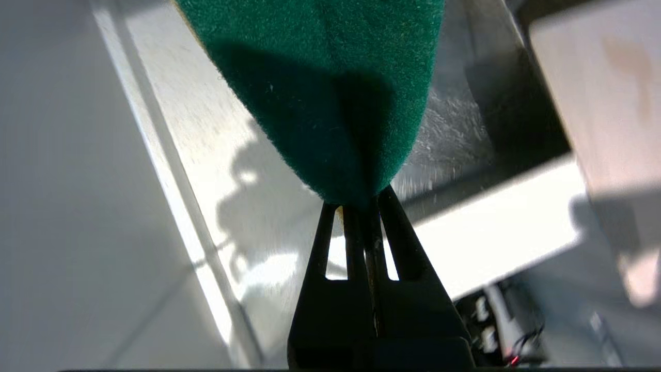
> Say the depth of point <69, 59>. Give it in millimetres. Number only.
330
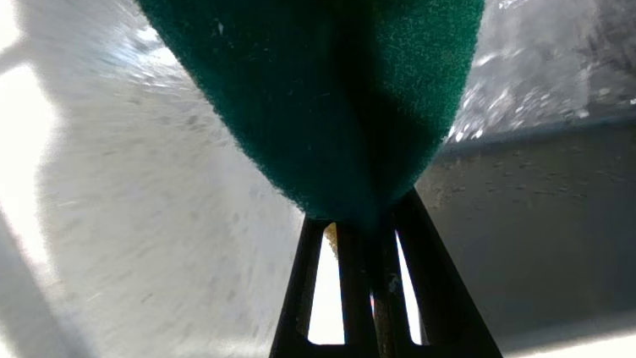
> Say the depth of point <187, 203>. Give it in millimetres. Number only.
230
